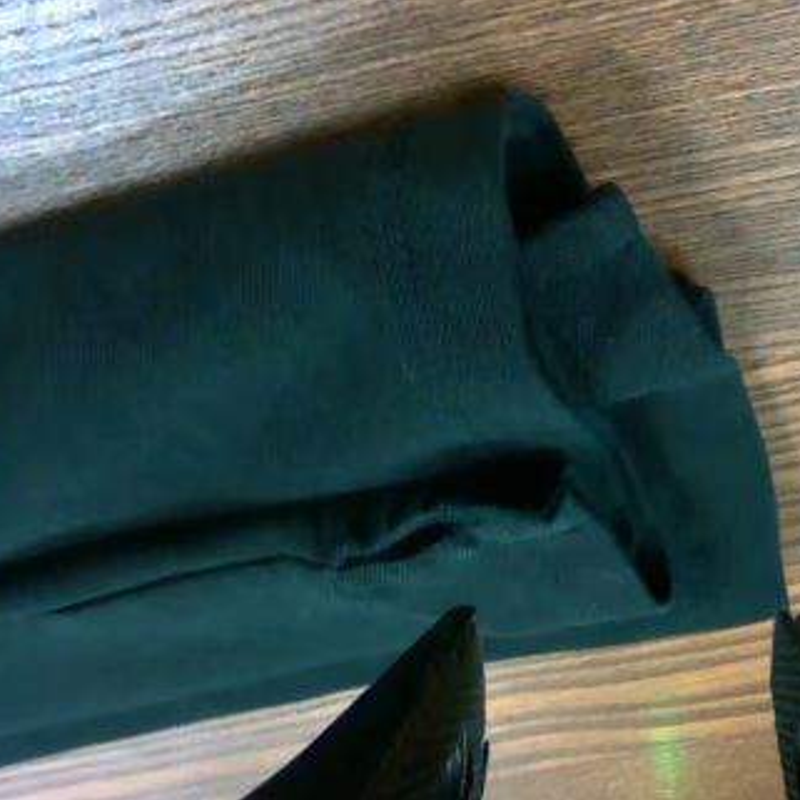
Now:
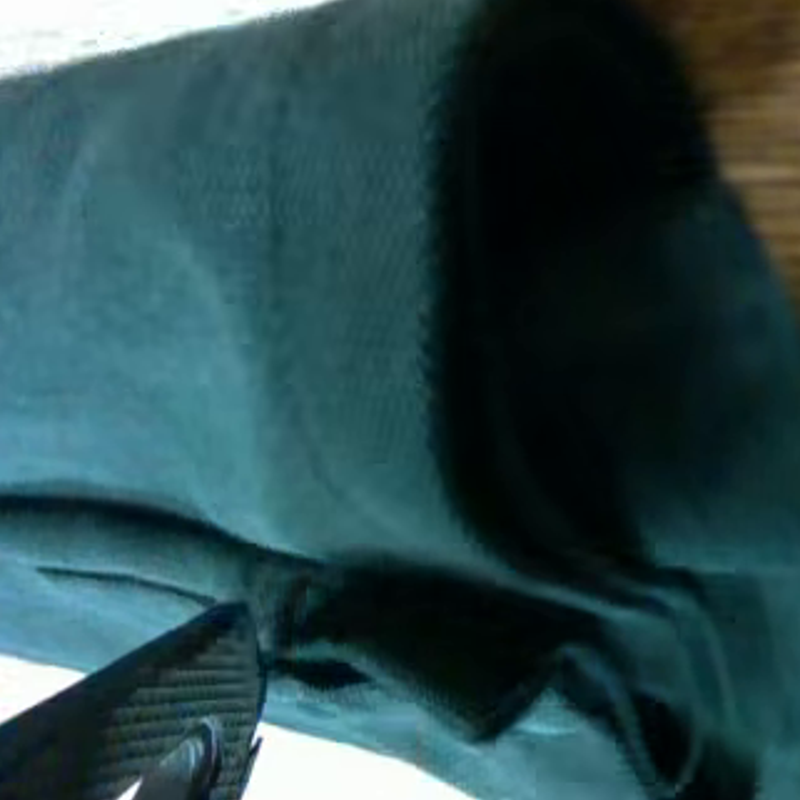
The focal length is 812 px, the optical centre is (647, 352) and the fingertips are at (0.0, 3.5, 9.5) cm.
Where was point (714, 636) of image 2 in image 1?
[628, 457]
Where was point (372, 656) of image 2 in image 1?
[457, 507]
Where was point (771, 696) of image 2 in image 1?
[666, 493]
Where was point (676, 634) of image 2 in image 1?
[610, 451]
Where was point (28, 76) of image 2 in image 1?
[89, 201]
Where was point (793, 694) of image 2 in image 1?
[680, 483]
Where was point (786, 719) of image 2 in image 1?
[677, 507]
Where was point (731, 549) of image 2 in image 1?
[639, 375]
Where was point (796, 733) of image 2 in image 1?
[685, 516]
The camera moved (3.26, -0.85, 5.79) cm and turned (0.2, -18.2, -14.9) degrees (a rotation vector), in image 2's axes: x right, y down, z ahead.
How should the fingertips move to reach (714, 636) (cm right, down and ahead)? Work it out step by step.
Match in image 1: (628, 457)
Lens distortion: small
Corrected for the turn = (628, 457) rotated by (-0.2, 18.2, 14.9) degrees = (861, 490)
Shift in x = 861 − 714 = 147 px
Pixels from centre = 861 − 647 = 214 px
Depth = (focal length × move right − pixels from centre × move ahead) / shift = (812 × 3.26 − 214 × 5.79) / 147 = (2647.12 − 1239.06) / 147 = 1408.06 / 147 = 9.6 cm
Right of the camera = (x − centre x) × depth / focal length = (714 − 647) × 9.6 / 812 = 0.8 cm
Down from the camera = (y − centre y) × depth / focal length = (636 − 352) × 9.6 / 812 = 3.4 cm
Offset = (right, down, depth) − fingertips = (0.8, 3.4, 9.6) − (0.0, 3.5, 9.5) = (0.8, -0.1, 0.1) cm
Would the fingertips close on that exact spot? yes
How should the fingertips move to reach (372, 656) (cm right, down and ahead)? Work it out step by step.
Match in image 1: (457, 507)
Lens distortion: small
Corrected for the turn = (457, 507) rotated by (-0.2, 18.2, 14.9) degrees = (683, 486)
Shift in x = 683 − 372 = 311 px
Pixels from centre = 683 − 647 = 36 px
Depth = (focal length × move right − pixels from centre × move ahead) / shift = (812 × 3.26 − 36 × 5.79) / 311 = (2647.12 − 208.44) / 311 = 2438.68 / 311 = 7.8 cm
Right of the camera = (x − centre x) × depth / focal length = (372 − 647) × 7.8 / 812 = -2.6 cm
Down from the camera = (y − centre y) × depth / focal length = (656 − 352) × 7.8 / 812 = 2.9 cm
Offset = (right, down, depth) − fingertips = (-2.6, 2.9, 7.8) − (0.0, 3.5, 9.5) = (-2.6, -0.6, -1.7) cm
Would the fingertips close on that exact spot? maybe
